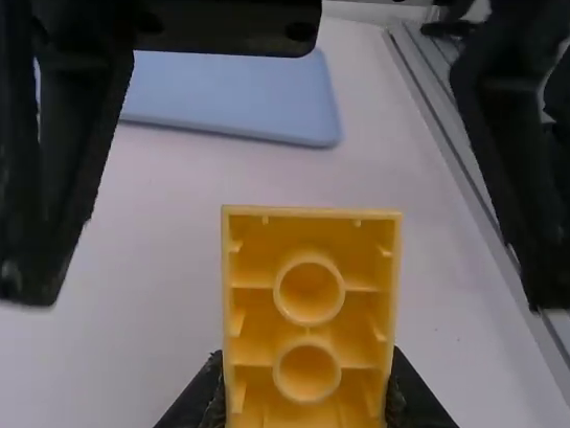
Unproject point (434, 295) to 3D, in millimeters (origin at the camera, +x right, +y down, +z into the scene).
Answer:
(128, 70, 344)

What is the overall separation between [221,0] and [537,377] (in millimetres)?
341

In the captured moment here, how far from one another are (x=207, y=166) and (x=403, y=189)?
0.689 ft

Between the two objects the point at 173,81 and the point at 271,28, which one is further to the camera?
the point at 173,81

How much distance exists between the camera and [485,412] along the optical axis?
27.6 centimetres

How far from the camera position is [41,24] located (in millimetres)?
91

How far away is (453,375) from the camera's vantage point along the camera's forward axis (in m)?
0.293

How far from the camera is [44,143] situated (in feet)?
0.271

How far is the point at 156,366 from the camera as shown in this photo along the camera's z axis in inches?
10.24

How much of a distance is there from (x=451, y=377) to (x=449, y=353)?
0.064 ft

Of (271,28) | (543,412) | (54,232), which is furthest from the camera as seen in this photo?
(543,412)

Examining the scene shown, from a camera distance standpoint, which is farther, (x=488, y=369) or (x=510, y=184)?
(x=488, y=369)

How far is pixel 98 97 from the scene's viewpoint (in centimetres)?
9.3

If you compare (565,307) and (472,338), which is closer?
(565,307)

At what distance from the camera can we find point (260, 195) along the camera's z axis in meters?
0.395

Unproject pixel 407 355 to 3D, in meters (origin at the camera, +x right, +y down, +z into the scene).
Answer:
(0.091, 0.105, 0.299)

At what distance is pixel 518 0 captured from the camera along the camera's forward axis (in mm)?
93

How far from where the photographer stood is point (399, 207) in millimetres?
420

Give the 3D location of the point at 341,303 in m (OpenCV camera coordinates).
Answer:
(0.010, 0.017, 0.075)

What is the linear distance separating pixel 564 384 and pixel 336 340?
320 mm

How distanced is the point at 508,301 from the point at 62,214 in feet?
1.238

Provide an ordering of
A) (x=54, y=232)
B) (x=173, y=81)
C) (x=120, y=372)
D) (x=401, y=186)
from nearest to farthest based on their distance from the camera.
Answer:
(x=54, y=232) → (x=120, y=372) → (x=401, y=186) → (x=173, y=81)
